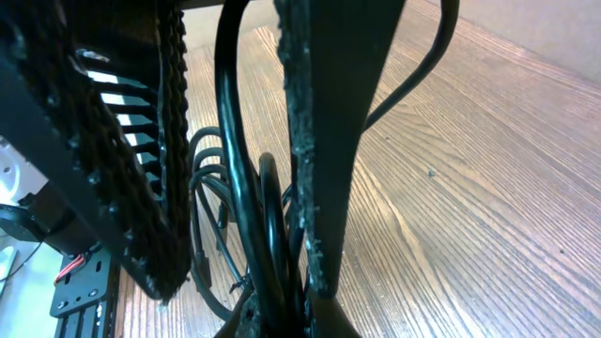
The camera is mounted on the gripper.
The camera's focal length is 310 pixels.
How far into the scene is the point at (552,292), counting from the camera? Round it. 29 cm
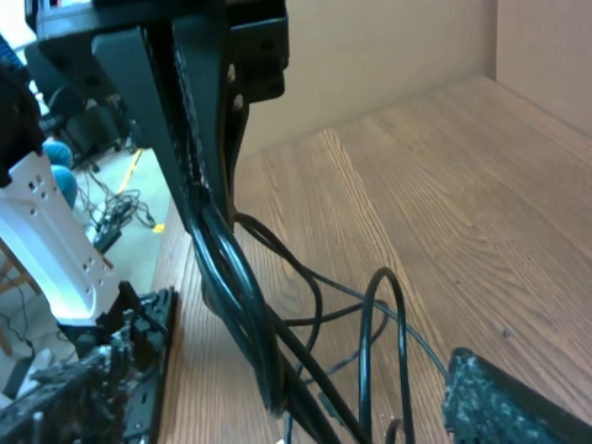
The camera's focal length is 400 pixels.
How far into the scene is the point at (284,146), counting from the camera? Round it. 99 cm
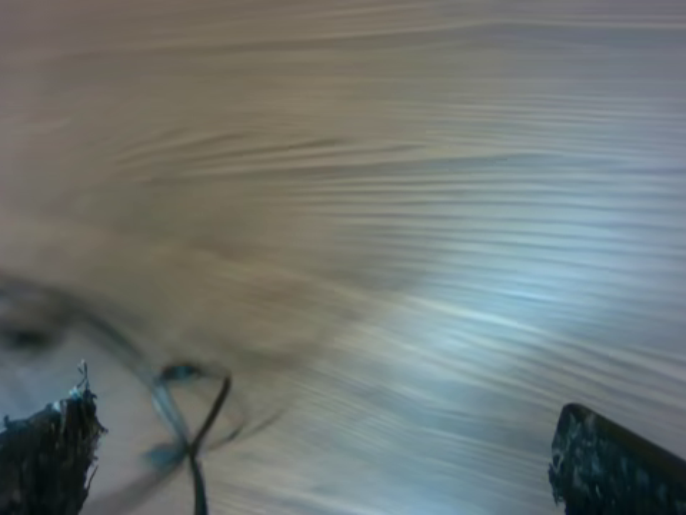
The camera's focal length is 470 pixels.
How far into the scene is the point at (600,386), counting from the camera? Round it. 30 cm
